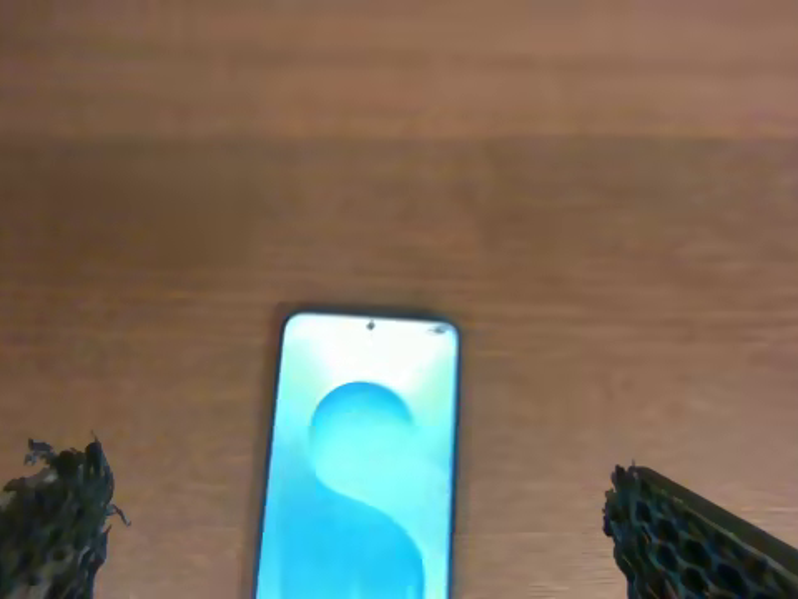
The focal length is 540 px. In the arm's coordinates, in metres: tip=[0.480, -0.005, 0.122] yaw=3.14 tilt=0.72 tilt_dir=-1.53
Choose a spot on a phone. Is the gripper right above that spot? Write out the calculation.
Phone: pixel (361, 450)
Where the gripper would land: (377, 465)
Error right in the picture: about -0.007 m
Error up in the picture: about 0.006 m
Picture right, in the arm's axes = (cos(yaw), sin(yaw)) = (cos(3.14), sin(3.14)) = (-1.000, 0.002)
Picture up, in the arm's axes = (-sin(yaw), cos(yaw)) = (-0.002, -1.000)
Move = error right * picture right + error up * picture up = -0.007 * (-1.000, 0.002) + 0.006 * (-0.002, -1.000) = (0.007, -0.006) m
Goal = tip + move = (0.480, -0.005) + (0.007, -0.006) = (0.487, -0.011) m
Distance to move = sqrt(0.007^2 + (-0.006)^2) = 0.009 m
Lined up (within 0.02 m)? 0.009 < 0.02, so yes
